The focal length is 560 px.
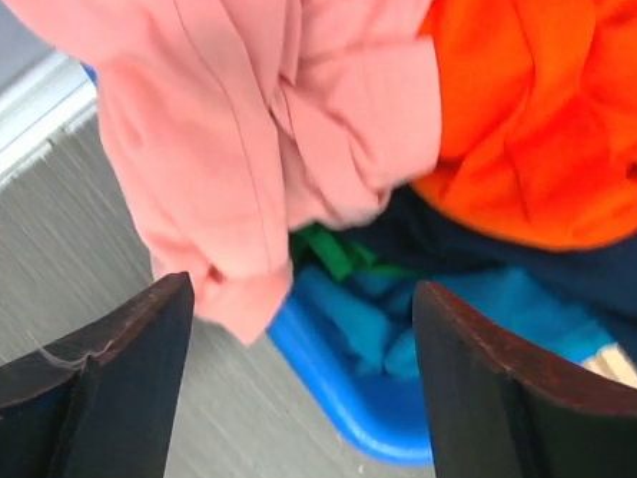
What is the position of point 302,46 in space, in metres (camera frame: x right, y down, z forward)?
(-0.006, -0.069, 0.200)

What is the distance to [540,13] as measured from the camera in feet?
0.676

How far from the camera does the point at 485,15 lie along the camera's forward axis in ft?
0.681

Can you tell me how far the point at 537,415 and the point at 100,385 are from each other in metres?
0.062

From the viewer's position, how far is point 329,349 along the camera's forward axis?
249 mm

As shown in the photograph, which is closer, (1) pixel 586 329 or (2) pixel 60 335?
(1) pixel 586 329

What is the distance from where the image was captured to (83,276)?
356mm

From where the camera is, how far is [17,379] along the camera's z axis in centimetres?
7.8

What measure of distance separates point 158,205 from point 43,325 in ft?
0.671

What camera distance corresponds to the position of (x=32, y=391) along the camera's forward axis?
0.240ft

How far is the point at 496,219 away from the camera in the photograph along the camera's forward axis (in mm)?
222

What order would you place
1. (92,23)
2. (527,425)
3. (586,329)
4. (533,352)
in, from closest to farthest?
(527,425) → (533,352) → (92,23) → (586,329)

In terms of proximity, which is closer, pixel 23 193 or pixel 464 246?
pixel 464 246

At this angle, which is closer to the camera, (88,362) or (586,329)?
(88,362)

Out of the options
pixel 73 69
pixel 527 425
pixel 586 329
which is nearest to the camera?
pixel 527 425

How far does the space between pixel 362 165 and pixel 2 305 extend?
0.881 feet

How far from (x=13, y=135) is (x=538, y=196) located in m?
0.312

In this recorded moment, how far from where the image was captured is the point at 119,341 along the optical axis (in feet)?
0.318

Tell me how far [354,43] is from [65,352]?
0.154m

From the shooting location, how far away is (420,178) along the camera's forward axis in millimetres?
239

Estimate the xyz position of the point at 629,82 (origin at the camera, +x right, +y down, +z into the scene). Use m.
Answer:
(0.121, -0.061, 0.217)

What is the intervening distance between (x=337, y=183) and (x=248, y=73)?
0.057 metres

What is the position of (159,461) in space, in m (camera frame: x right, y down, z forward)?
(-0.034, 0.048, 0.121)
